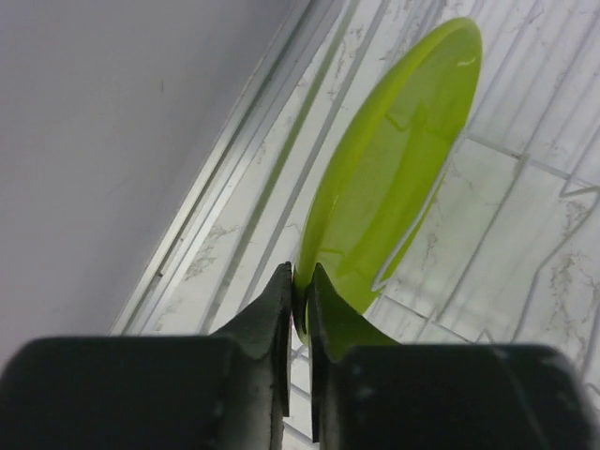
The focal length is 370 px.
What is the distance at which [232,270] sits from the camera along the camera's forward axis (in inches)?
10.76

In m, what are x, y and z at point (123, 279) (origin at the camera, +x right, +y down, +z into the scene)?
(-0.159, 0.047, 0.318)

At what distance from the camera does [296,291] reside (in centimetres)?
11.5

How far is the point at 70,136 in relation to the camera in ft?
0.62

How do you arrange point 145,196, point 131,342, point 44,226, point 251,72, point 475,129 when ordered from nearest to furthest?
point 131,342 → point 44,226 → point 475,129 → point 145,196 → point 251,72

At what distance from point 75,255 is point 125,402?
10.20 inches

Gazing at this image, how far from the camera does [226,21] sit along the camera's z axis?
238mm

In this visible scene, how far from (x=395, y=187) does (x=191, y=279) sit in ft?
0.56

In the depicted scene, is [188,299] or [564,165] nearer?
[564,165]

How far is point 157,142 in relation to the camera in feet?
0.82

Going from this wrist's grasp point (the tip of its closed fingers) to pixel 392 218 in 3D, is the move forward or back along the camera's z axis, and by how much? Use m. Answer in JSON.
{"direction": "forward", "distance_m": 0.056}

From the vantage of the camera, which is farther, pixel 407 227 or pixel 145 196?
pixel 145 196

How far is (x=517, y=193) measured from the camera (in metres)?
0.23

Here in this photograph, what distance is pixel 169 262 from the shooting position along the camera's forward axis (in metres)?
0.33

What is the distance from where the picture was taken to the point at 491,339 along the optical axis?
235 mm

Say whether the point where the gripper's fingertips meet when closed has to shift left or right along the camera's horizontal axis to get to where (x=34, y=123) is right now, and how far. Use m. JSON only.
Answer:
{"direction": "left", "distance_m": 0.125}

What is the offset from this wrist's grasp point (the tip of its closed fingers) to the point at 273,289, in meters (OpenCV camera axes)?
(-0.008, 0.001, -0.037)

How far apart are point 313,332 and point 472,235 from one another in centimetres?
18.6

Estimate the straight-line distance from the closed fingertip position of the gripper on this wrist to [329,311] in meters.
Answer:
0.06

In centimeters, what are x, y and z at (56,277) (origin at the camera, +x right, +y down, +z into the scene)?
(-16.8, 3.5, 24.5)

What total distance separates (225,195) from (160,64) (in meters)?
0.10

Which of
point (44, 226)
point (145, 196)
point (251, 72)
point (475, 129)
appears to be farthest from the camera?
point (251, 72)

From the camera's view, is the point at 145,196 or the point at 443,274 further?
the point at 145,196

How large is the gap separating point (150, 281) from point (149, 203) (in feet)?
0.29

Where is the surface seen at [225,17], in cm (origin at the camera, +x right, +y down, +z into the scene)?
(-5.2, -13.5, 23.5)

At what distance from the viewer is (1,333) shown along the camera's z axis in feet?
0.76

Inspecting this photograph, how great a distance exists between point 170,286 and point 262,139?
150mm
